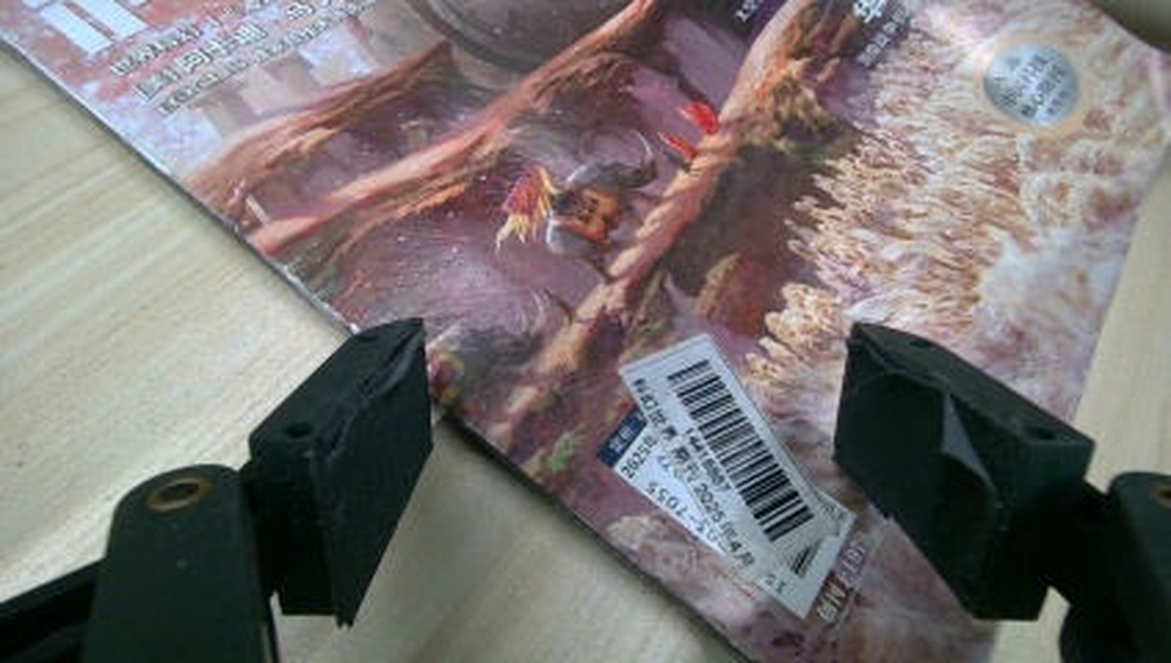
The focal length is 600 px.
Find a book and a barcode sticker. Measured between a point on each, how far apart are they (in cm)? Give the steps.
Book: pixel (644, 186), depth: about 13.0 cm
Barcode sticker: pixel (769, 517), depth: about 9.8 cm
Offset across the image: about 6.4 cm
Depth offset = 13.0 - 9.8 = 3.2 cm
Total distance = sqrt(offset across the image^2 + depth offset^2) = sqrt(6.4^2 + 3.2^2) = 7.2 cm
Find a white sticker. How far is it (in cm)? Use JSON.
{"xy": [631, 454], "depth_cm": 10.0}
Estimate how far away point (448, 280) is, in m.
0.11
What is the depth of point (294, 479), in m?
0.06
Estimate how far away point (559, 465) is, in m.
0.10
